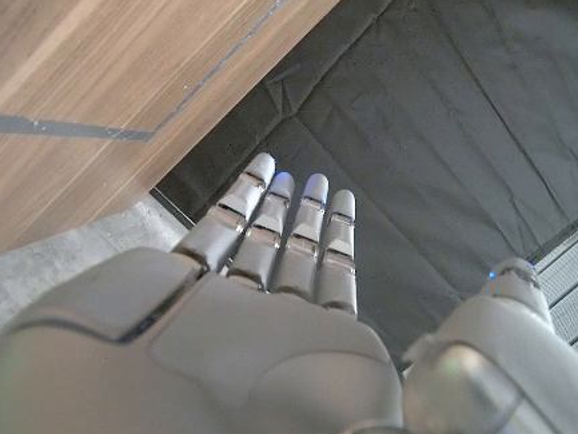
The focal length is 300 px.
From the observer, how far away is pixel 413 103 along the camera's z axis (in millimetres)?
720

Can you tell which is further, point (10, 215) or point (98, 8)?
point (10, 215)

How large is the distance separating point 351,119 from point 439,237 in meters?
0.39

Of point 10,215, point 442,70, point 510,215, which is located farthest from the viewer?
point 510,215

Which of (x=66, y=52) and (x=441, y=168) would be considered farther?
(x=441, y=168)

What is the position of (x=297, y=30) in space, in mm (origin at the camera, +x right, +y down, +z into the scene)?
(19, -348, 607)

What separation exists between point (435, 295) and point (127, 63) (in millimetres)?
879

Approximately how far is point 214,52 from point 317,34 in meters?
0.37

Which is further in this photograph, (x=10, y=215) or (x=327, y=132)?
(x=327, y=132)

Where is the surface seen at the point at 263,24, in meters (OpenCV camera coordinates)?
(-0.036, -0.274, 0.469)

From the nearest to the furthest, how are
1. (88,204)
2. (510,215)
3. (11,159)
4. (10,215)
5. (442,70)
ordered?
(11,159) → (10,215) → (88,204) → (442,70) → (510,215)

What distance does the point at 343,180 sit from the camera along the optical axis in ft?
2.54

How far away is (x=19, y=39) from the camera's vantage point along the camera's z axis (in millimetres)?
207

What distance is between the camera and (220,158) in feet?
2.53

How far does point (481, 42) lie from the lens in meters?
0.68

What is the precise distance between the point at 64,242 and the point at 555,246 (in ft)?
3.87

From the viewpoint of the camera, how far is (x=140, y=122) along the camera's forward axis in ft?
1.40

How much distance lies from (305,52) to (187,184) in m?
0.42

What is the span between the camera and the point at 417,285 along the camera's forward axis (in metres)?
0.84

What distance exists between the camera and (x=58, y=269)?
0.49 m

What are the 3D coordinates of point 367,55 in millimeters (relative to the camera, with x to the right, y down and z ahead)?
(190, -355, 699)

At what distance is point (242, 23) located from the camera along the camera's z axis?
16.27 inches

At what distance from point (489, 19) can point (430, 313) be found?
2.394ft
